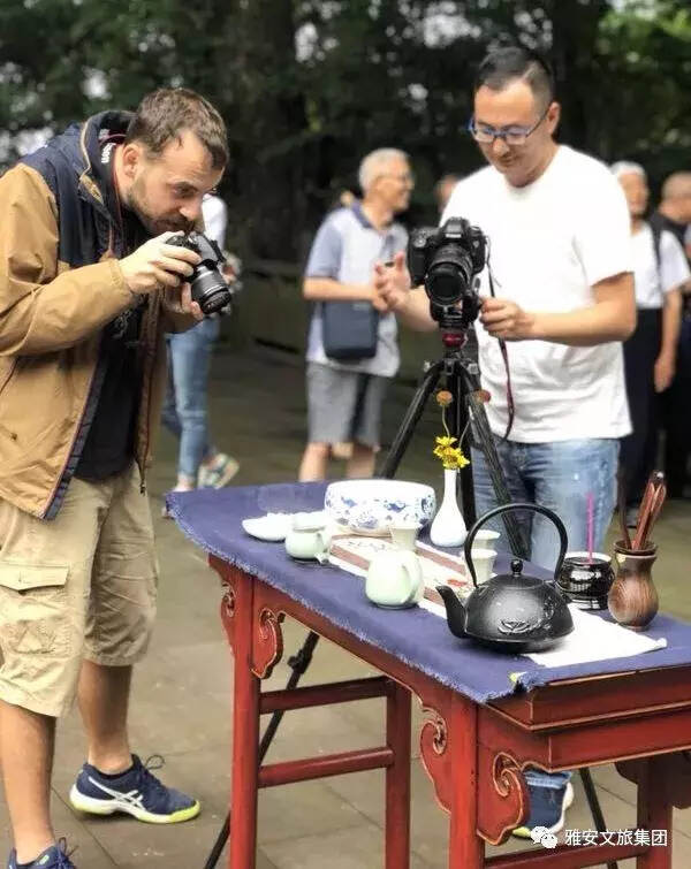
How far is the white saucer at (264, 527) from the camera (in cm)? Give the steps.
Edges: (241, 526), (291, 526)
True size ≈ 10.6 cm
Size in the image = 291 - 241 = 50 px
Focal length ≈ 1430 px
Distance from the camera = focal length × true size / size in the image = 1430 × 10.6 / 50 = 303.2 cm
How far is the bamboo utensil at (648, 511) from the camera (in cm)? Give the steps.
Edges: (662, 473), (636, 551)
True size ≈ 14.4 cm
Size in the image = √((662 - 636)² + (551 - 473)²) = 82 px
Distance from the camera = focal length × true size / size in the image = 1430 × 14.4 / 82 = 251.1 cm
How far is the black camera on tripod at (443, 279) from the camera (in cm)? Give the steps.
Edges: (450, 218), (450, 328)
True size ≈ 25.1 cm
Size in the image = 328 - 218 = 110 px
Distance from the camera = focal length × true size / size in the image = 1430 × 25.1 / 110 = 326.3 cm
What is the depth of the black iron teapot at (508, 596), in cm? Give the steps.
Edges: (514, 502), (515, 651)
True size ≈ 24.0 cm
Size in the image = √((515 - 514)² + (651 - 502)²) = 149 px
Distance from the camera = focal length × true size / size in the image = 1430 × 24.0 / 149 = 230.3 cm
